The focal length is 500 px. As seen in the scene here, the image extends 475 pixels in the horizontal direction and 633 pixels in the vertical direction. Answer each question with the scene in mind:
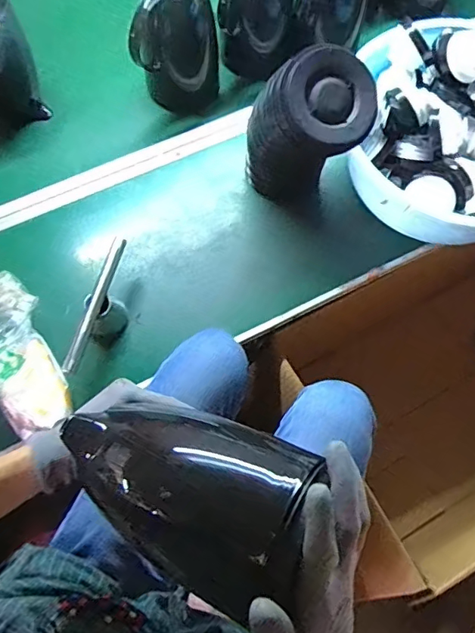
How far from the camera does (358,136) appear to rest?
603 mm

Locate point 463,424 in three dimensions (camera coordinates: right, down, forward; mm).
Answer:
(490, 236, 1090)

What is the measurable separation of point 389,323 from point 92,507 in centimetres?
78.0

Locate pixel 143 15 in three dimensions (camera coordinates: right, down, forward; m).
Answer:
(-0.137, -0.437, 0.728)

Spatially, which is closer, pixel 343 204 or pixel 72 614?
pixel 72 614

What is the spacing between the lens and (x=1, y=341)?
61.7cm

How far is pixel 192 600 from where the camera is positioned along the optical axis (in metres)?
0.590

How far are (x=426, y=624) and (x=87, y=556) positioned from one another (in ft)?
3.195

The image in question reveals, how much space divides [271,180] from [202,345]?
0.326m

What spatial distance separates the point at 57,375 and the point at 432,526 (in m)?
0.764

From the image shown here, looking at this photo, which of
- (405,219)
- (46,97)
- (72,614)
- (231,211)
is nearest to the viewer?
(72,614)

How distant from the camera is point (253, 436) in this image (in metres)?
0.461

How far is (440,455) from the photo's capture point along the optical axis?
41.77 inches

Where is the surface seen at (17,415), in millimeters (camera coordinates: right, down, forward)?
(-284, 127, 648)

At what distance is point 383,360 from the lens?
111.4 centimetres

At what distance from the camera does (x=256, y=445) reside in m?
0.464

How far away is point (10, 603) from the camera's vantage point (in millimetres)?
515

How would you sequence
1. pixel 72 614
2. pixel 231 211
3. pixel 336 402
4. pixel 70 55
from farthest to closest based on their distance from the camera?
pixel 70 55, pixel 231 211, pixel 336 402, pixel 72 614

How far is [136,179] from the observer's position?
2.717ft

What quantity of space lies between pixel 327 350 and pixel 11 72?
0.797m

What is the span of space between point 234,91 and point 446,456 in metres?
0.851

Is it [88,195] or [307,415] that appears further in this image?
[88,195]

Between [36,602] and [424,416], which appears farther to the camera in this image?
[424,416]
